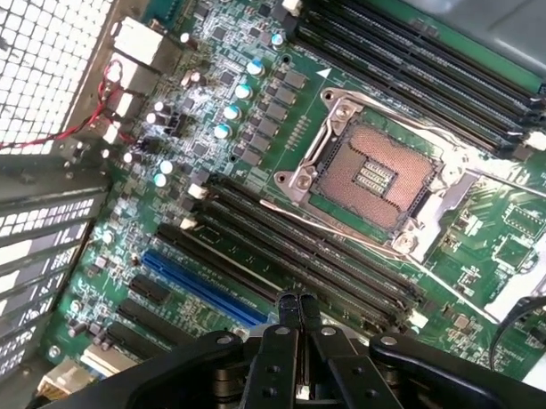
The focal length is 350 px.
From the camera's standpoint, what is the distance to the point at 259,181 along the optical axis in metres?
0.217

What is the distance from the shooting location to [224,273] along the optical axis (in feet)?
0.714

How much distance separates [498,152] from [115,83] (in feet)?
0.707

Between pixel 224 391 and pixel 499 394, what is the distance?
6.8 centimetres

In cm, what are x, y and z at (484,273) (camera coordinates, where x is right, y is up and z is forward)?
(12.5, -4.1, 20.7)

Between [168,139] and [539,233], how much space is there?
22.7 cm

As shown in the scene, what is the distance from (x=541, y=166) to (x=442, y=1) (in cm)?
10.6

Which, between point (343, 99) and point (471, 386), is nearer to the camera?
point (471, 386)

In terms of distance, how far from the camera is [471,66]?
0.625ft

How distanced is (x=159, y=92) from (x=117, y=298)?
0.143 metres

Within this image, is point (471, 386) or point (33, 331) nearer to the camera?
point (471, 386)

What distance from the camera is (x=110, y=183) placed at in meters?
0.230

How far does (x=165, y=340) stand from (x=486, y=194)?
8.64 inches

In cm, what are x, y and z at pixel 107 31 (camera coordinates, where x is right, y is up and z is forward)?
(-8.7, 9.1, 18.1)

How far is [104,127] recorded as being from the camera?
209mm

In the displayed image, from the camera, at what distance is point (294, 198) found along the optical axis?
214 mm

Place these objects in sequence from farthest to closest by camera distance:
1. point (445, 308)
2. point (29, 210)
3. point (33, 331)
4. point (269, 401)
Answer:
point (33, 331)
point (445, 308)
point (29, 210)
point (269, 401)

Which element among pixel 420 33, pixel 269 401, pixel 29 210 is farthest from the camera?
pixel 420 33

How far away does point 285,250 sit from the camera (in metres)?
0.217

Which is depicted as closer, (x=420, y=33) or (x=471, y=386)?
(x=471, y=386)

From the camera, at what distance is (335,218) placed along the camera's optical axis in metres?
0.213

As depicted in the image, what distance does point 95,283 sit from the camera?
0.242m

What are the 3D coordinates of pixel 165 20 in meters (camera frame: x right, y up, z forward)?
(-0.064, 0.109, 0.206)
